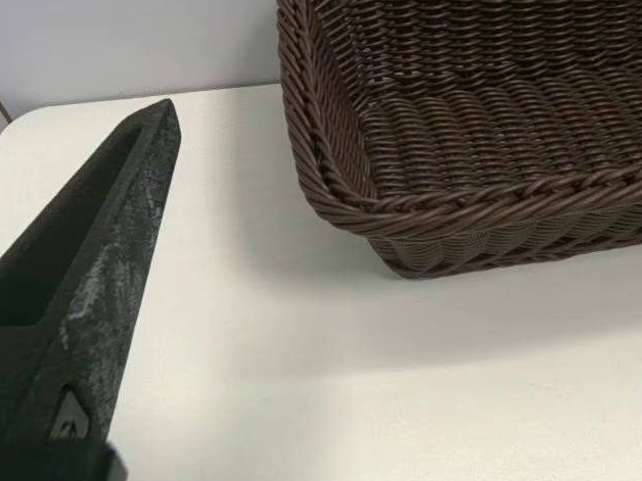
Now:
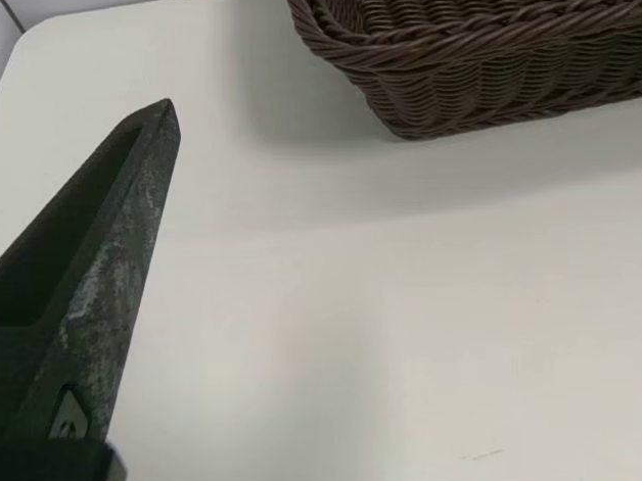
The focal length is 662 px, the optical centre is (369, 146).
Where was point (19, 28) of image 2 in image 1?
[5, 117]
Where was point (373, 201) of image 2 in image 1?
[370, 348]
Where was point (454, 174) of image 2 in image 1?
[455, 321]
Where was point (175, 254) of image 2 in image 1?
[157, 398]
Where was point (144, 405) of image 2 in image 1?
out of view
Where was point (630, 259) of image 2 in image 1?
[638, 435]
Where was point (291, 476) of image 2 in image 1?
out of view
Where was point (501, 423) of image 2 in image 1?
out of view
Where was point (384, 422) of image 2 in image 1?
out of view
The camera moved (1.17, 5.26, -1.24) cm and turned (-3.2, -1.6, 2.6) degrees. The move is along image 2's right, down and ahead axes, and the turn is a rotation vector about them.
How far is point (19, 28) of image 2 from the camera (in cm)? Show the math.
Same point in image 1: (5, 117)
Lens distortion: small
Corrected for the turn = (5, 117) rotated by (3.2, 1.6, -2.6) degrees = (26, 97)
Disparity in y = 97 - 28 = 69 px
Pixels from centre = 97 - 146 = -49 px
Depth = (focal length * move down - pixels from centre * move ahead) / disparity = (662 * 5.26 - (-49) * (-1.24)) / 69 = (3482.12 - 60.76) / 69 = 3421.36 / 69 = 49.6 cm
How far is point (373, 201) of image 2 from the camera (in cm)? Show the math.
Same point in image 1: (370, 348)
Lens distortion: small
Corrected for the turn = (370, 348) rotated by (3.2, 1.6, -2.6) degrees = (397, 308)
Disparity in y = 308 - 201 = 107 px
Pixels from centre = 308 - 146 = 162 px
Depth = (focal length * move down - pixels from centre * move ahead) / disparity = (662 * 5.26 - 162 * (-1.24)) / 107 = (3482.12 - (-200.88)) / 107 = 3683 / 107 = 34.4 cm
